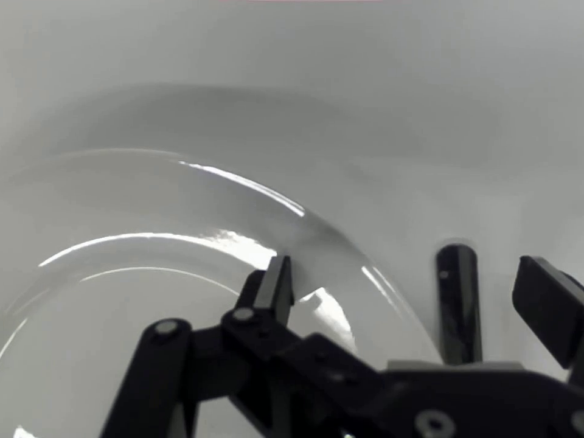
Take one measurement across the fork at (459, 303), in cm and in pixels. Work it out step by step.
Actual size: about 1.6 cm
Opposite edges: (437, 305), (478, 302)
Apparent size = sqrt((478 - 437)^2 + (305 - 302)^2) = 41 px
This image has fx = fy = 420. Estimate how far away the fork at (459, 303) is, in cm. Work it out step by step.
Distance = focal length * actual size / apparent size = 420 * 1.6 / 41 = 16.4 cm
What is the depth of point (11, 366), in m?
0.19
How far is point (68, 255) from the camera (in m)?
0.18
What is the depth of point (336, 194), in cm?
17.3
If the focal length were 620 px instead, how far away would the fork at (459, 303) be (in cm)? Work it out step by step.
Distance = focal length * actual size / apparent size = 620 * 1.6 / 41 = 24.2 cm
